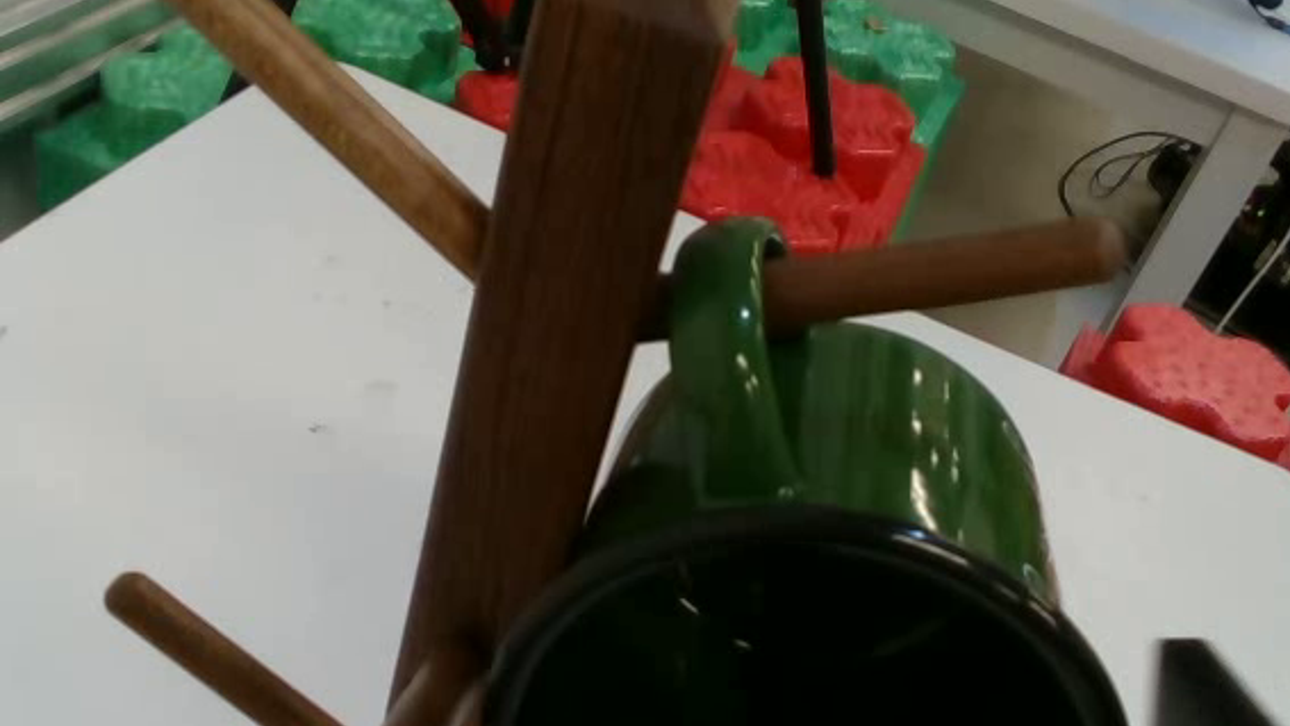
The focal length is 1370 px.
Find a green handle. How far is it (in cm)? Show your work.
Position in the image: (715, 344)
Edges: (673, 366), (770, 359)
Size in pixels = sqrt((770 - 673)**2 + (366 - 359)**2) = 97 px
Real size ~ 1.3 cm
Distance = focal length * real size / size in pixels = 1370 * 1.3 / 97 = 18.4 cm
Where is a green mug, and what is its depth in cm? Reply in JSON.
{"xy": [811, 583], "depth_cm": 23.0}
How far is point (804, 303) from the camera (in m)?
0.189
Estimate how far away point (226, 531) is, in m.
0.501
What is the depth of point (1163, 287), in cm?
130.3
